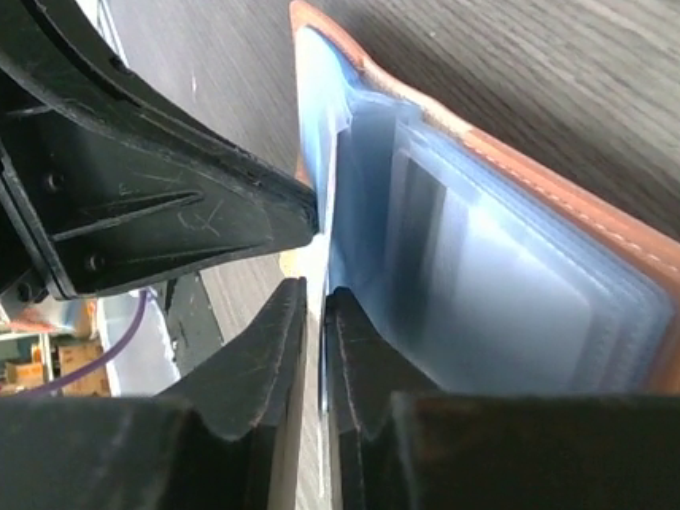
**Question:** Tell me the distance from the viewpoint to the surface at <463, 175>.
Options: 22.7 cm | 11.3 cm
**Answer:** 11.3 cm

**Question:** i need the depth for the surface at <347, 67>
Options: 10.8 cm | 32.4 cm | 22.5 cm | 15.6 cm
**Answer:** 15.6 cm

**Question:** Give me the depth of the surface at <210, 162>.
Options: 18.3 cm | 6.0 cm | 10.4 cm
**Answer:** 18.3 cm

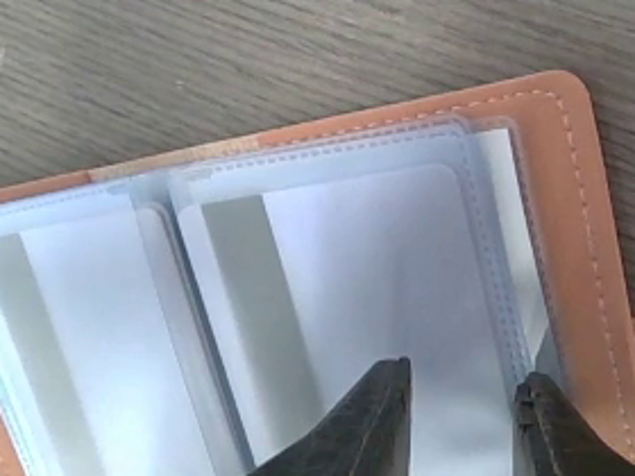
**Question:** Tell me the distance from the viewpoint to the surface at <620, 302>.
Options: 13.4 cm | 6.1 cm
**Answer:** 13.4 cm

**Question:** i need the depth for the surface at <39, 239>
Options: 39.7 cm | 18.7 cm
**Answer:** 18.7 cm

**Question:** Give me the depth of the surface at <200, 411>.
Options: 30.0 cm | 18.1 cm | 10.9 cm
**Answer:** 18.1 cm

